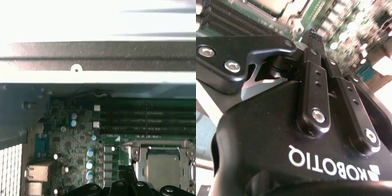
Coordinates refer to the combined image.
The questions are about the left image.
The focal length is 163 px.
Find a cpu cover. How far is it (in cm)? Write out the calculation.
Position in the image: (138, 163)
Edge pixels: (131, 161), (195, 167)
Apparent span = √((195 - 131)² + (167 - 161)²) = 64 px
Actual span ≈ 7.9 cm
Distance from the camera = focal length · actual span / apparent span = 163 · 7.9 / 64 = 20.1 cm
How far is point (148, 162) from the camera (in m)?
0.20
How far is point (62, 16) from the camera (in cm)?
23.4
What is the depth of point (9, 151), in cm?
16.1
